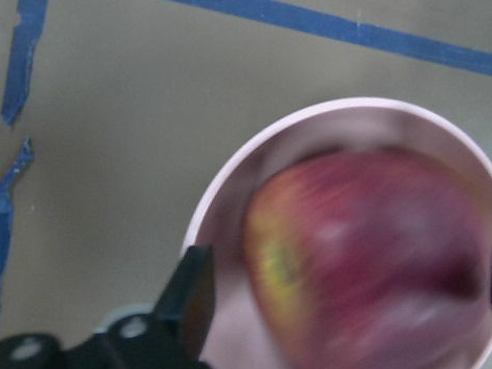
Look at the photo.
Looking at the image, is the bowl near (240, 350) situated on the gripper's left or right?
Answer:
left
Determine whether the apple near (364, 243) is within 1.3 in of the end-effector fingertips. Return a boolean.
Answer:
true
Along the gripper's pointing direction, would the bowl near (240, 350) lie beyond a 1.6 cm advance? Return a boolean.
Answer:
true
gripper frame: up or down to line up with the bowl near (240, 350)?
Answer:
down
